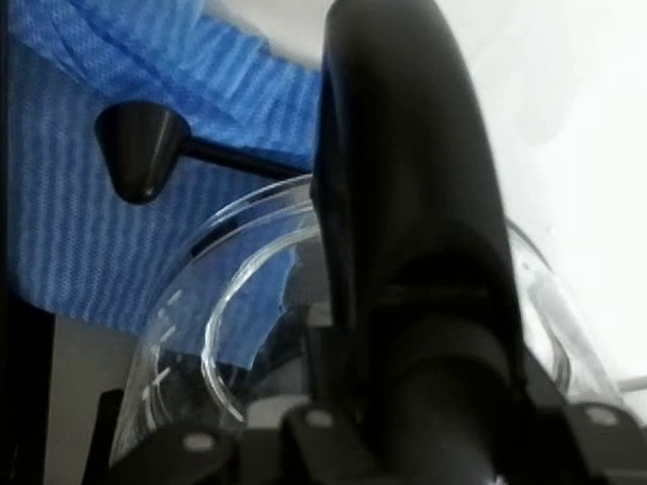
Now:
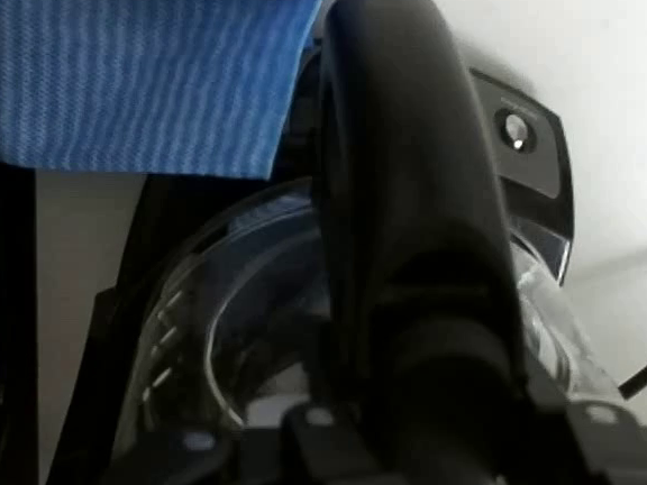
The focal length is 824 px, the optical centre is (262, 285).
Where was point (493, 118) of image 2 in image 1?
hidden
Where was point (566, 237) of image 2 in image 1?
hidden
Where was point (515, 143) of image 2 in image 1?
hidden
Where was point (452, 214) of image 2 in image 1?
moved
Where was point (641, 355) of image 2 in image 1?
hidden
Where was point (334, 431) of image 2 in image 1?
on the gripper
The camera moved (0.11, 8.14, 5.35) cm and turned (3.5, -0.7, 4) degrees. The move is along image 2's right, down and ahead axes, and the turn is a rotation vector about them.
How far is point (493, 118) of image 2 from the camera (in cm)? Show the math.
Match in image 1: hidden, so can't triangulate
Estimated depth ≈ 28.6 cm
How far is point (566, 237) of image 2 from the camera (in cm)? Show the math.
Match in image 1: hidden, so can't triangulate
Estimated depth ≈ 28.9 cm
